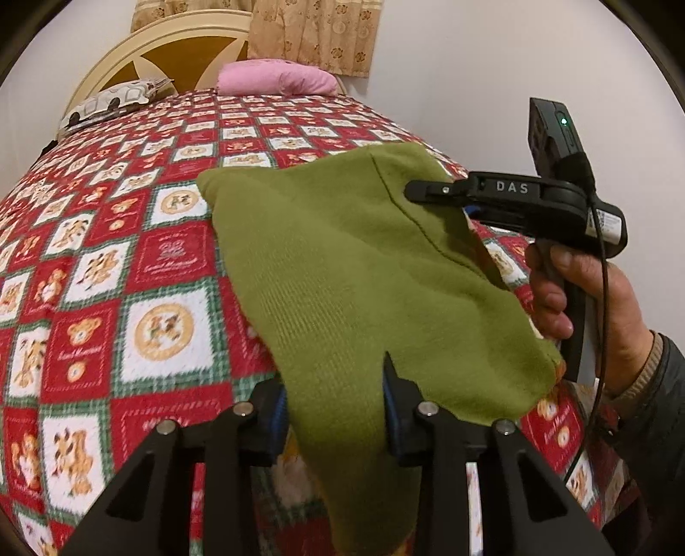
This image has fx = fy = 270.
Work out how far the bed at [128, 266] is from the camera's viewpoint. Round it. About 20 cm.
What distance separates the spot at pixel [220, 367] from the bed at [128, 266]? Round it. About 16 cm.
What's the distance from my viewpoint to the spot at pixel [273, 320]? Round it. About 10 cm.
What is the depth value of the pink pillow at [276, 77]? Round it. About 84 cm.
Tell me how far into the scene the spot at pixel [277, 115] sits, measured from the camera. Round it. About 62 cm.
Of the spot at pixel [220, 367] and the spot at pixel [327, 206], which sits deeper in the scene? The spot at pixel [327, 206].
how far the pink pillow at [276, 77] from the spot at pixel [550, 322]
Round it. About 120 cm.
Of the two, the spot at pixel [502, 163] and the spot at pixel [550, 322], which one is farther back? The spot at pixel [502, 163].
